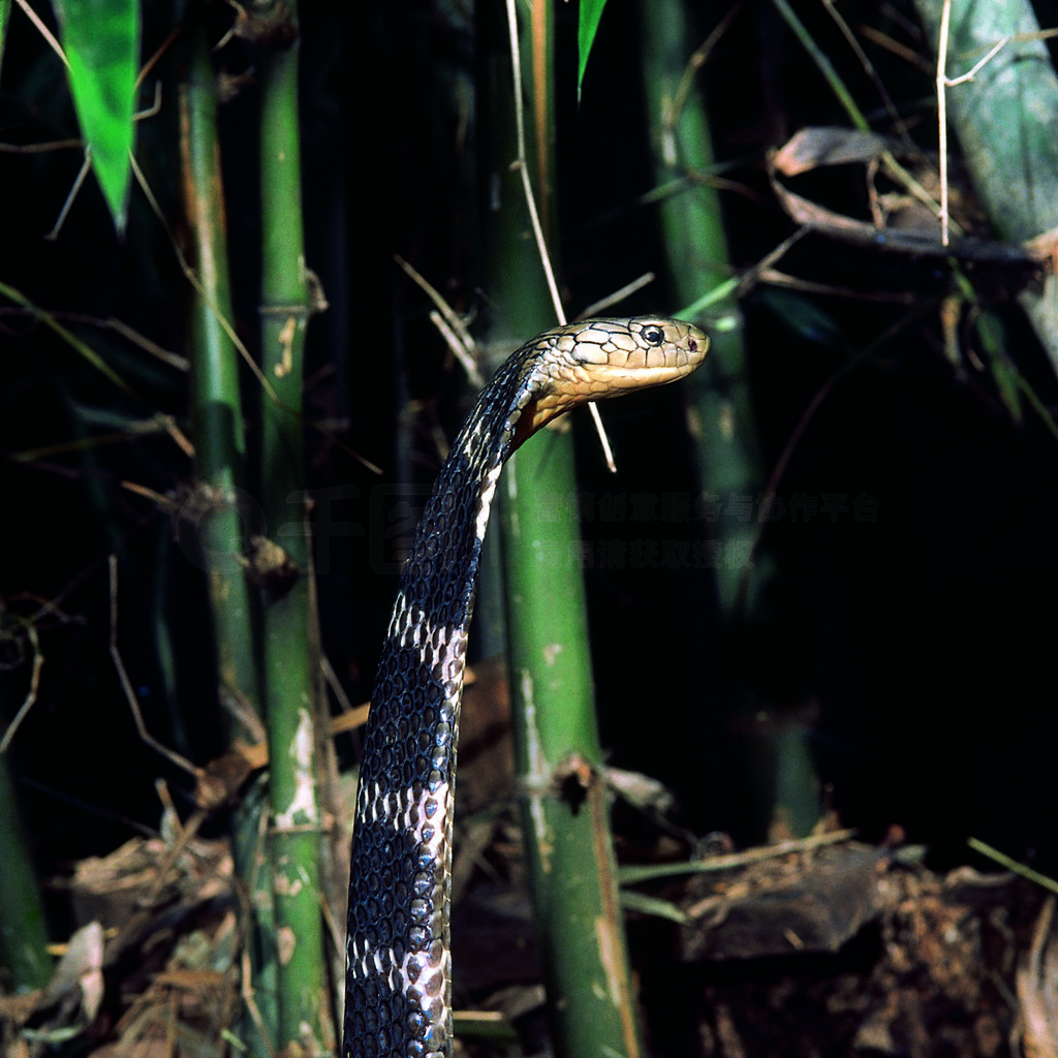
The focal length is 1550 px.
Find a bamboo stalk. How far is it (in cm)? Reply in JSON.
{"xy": [290, 580], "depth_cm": 83.9}
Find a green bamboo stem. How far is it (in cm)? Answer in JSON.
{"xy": [224, 486], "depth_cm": 91.2}
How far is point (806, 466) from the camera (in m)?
1.219
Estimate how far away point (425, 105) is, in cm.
110.2
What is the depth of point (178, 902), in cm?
105.6
